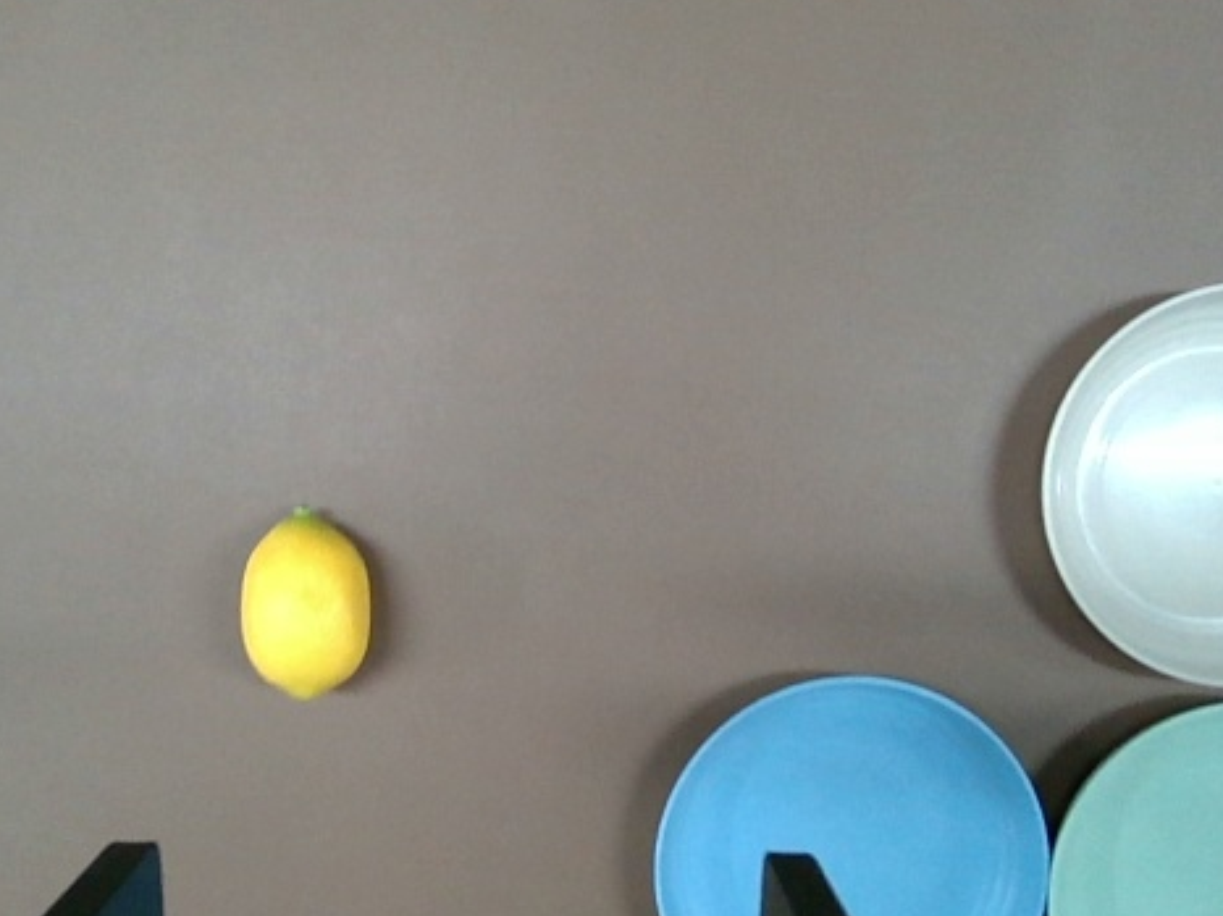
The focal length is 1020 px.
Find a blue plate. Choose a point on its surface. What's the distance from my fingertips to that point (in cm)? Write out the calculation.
Where the fingertips would meet: pixel (464, 902), depth ≈ 16.4 cm
Blue plate: pixel (872, 775), depth ≈ 52.3 cm
Ahead = object depth - fingertip depth = 52.3 - 16.4 = 35.9 cm
Right of the fingertips ≈ 18.8 cm
Down from the fingertips ≈ 7.1 cm
Distance = sqrt(ahead^2 + right^2 + down^2) = sqrt(35.9^2 + 18.8^2 + 7.1^2) = 41.1 cm
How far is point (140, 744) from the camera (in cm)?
54.1
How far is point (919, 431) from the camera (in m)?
0.52
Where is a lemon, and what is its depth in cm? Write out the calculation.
Pixel: (305, 612)
Opposite edges: (304, 507), (304, 699)
Apparent size = 699 - 507 = 192 px
Physical size ≈ 9.3 cm
Distance = focal length * physical size / apparent size = 1020 * 9.3 / 192 = 49.4 cm
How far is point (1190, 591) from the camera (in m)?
0.51
